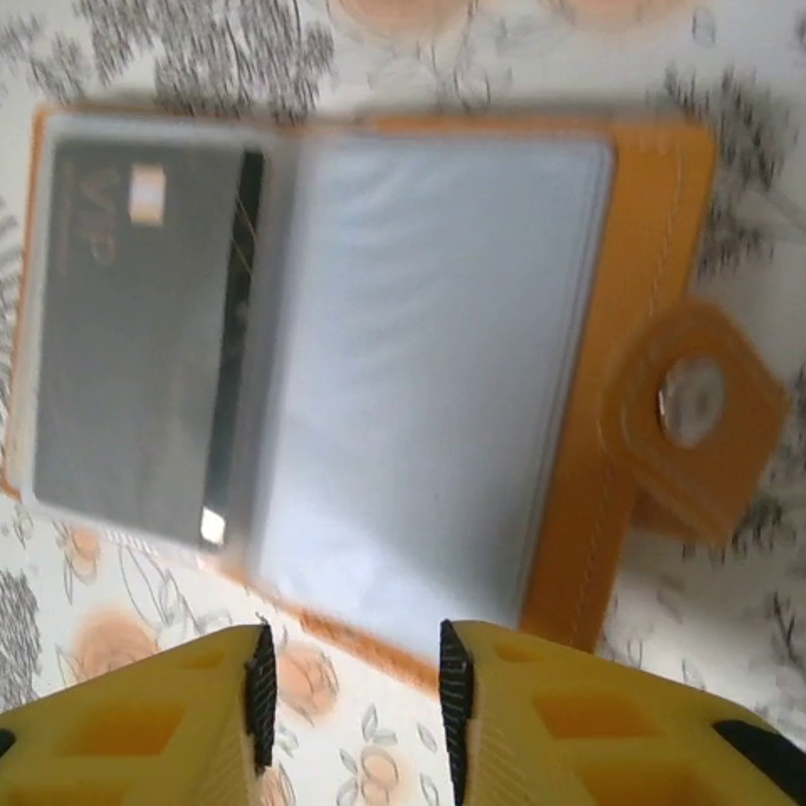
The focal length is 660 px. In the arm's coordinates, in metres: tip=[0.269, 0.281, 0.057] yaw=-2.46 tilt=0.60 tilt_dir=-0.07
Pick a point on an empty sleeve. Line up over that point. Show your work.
Empty sleeve: pixel (439, 361)
Going straight down, the gripper lands at: (428, 591)
Offset right in the image ≈ 0.003 m
Offset up in the image ≈ 0.042 m
Image right, in the arm's axes = (cos(yaw), sin(yaw)) = (cos(-2.46), sin(-2.46)) = (-0.777, -0.630)
Image up, in the arm's axes = (-sin(yaw), cos(yaw)) = (0.630, -0.777)
Move = offset right × image right + offset up × image up = 0.003 × (-0.777, -0.630) + 0.042 × (0.630, -0.777) = (0.024, -0.035) m
New position = tip + move = (0.269, 0.281) + (0.024, -0.035) = (0.293, 0.246) m
Distance to move = √(0.024² + (-0.035)²) = 0.042 m
Lined up already (within 0.02 m)? 0.042 ≥ 0.02, so no
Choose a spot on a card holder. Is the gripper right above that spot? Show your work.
Card holder: pixel (329, 353)
Going straight down, the gripper lands at: (428, 591)
Offset right in the image ≈ -0.020 m
Offset up in the image ≈ 0.043 m
Image right, in the arm's axes = (cos(yaw), sin(yaw)) = (cos(-2.46), sin(-2.46)) = (-0.777, -0.630)
Image up, in the arm's axes = (-sin(yaw), cos(yaw)) = (0.630, -0.777)
Move = offset right × image right + offset up × image up = -0.020 × (-0.777, -0.630) + 0.043 × (0.630, -0.777) = (0.043, -0.021) m
New position = tip + move = (0.269, 0.281) + (0.043, -0.021) = (0.312, 0.260) m
Distance to move = √(0.043² + (-0.021)²) = 0.048 m
Lined up (within 0.02 m)? 0.048 ≥ 0.02, so no
